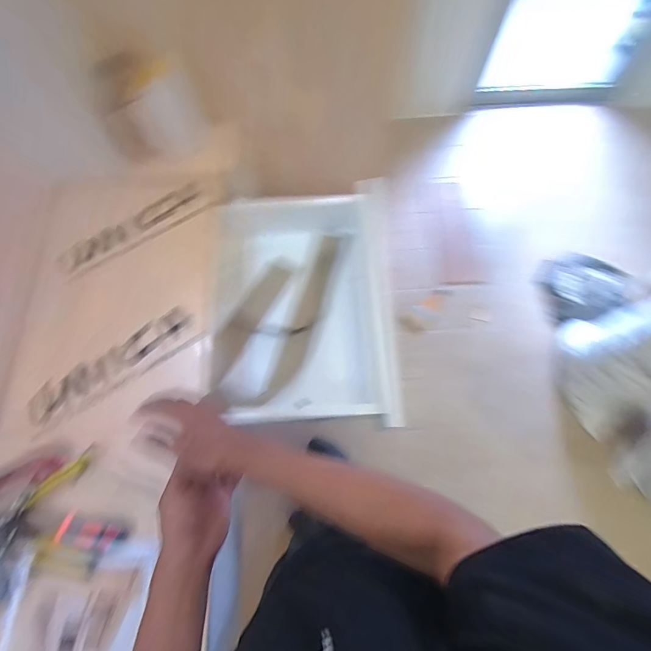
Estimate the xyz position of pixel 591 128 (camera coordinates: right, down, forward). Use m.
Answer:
(1.395, -1.031, 1.869)

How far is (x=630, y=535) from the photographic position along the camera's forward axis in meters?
1.193

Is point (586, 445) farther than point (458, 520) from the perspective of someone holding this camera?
Yes

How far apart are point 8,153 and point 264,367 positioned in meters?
0.639

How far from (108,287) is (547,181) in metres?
2.383

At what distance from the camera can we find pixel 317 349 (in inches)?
32.80

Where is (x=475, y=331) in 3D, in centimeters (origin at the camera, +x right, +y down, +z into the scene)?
(67.2, 2.6, 160.0)

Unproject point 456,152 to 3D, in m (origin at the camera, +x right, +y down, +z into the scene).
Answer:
(0.805, -1.063, 2.184)

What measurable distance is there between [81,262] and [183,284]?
8.55 inches

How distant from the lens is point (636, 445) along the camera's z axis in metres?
1.257

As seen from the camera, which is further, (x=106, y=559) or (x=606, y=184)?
(x=606, y=184)

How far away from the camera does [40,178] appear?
759mm

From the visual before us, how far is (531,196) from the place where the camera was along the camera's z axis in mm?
2204

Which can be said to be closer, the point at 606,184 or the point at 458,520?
the point at 458,520

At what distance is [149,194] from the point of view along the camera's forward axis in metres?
0.777

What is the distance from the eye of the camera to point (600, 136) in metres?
1.871

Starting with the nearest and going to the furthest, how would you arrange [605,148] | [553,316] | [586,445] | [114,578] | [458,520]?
1. [458,520]
2. [114,578]
3. [586,445]
4. [553,316]
5. [605,148]

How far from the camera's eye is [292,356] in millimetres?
840

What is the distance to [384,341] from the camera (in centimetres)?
71.8

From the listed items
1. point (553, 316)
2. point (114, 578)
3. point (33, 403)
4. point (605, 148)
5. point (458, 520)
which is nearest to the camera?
point (458, 520)

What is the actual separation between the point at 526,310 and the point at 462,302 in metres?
0.278

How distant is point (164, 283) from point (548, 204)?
2326 millimetres

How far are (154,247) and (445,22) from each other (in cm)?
171.0
